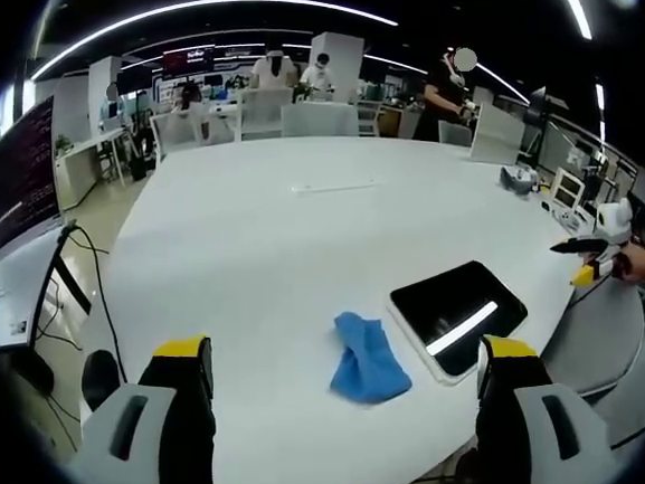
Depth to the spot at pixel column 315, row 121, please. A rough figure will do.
1208 millimeters
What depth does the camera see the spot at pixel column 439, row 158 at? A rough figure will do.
1085 millimeters
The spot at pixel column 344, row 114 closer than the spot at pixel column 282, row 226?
no
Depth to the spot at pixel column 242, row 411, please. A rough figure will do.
210 millimeters
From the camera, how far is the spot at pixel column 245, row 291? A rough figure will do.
354 millimeters
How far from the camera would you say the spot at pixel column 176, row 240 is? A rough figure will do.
449 millimeters
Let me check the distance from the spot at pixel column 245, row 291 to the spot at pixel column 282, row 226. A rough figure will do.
186 millimeters
